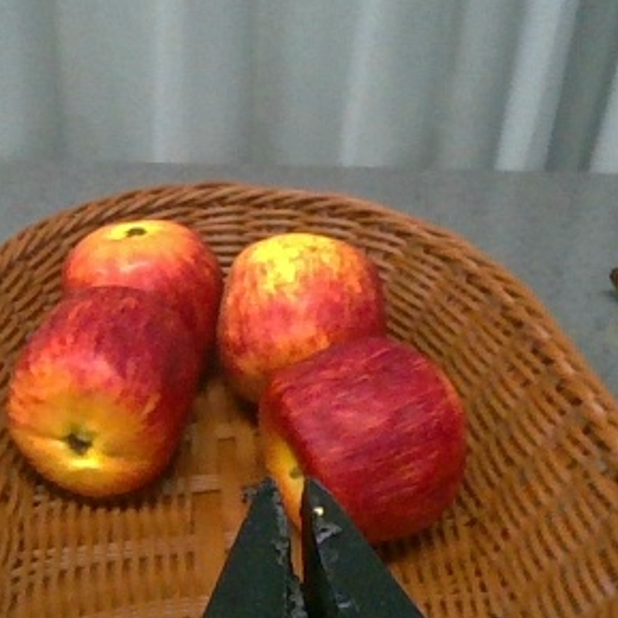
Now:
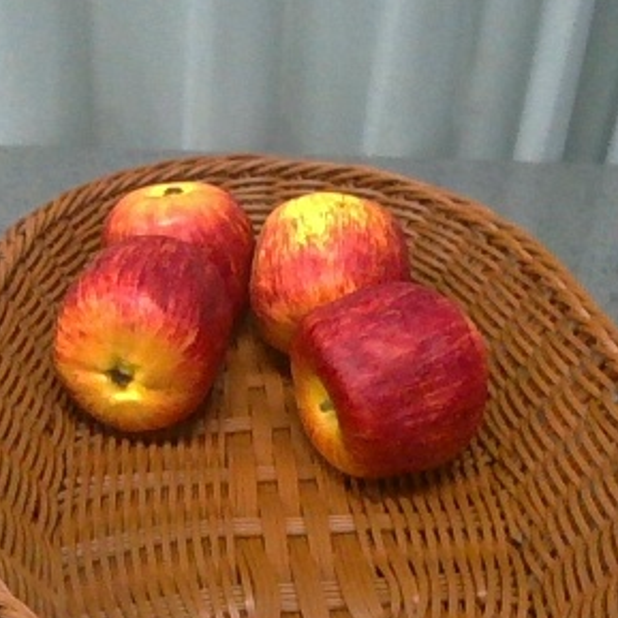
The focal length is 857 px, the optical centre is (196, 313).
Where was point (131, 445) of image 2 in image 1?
[92, 511]
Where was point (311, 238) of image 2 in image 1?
[280, 286]
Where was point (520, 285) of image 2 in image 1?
[501, 330]
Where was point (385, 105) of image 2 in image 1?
[363, 113]
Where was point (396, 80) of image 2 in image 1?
[374, 87]
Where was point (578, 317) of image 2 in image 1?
[561, 373]
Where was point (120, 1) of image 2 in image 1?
[87, 7]
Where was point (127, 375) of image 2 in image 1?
[85, 442]
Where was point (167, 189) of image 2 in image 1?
[130, 229]
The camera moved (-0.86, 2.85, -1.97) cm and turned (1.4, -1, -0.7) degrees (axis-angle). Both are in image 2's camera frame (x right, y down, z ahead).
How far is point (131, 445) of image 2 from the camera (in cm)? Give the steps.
Match in image 1: (92, 511)
Lens distortion: small
Corrected for the turn = (92, 511) rotated by (-1.4, 1, 0.7) degrees = (104, 532)
Shift in y = 532 - 445 = 87 px
Pixels from centre = 532 - 313 = 219 px
Depth = (focal length * move down - pixels from centre * move ahead) / shift = (857 * 2.85 - 219 * (-1.97)) / 87 = (2442.45 - (-431.43)) / 87 = 2873.88 / 87 = 33.0 cm
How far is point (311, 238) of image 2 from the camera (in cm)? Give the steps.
Match in image 1: (280, 286)
Lens distortion: small
Corrected for the turn = (280, 286) rotated by (-1.4, 1, 0.7) degrees = (295, 308)
Shift in y = 308 - 238 = 70 px
Pixels from centre = 308 - 313 = -5 px
Depth = (focal length * move down - pixels from centre * move ahead) / shift = (857 * 2.85 - (-5) * (-1.97)) / 70 = (2442.45 - 9.85) / 70 = 2432.6 / 70 = 34.8 cm
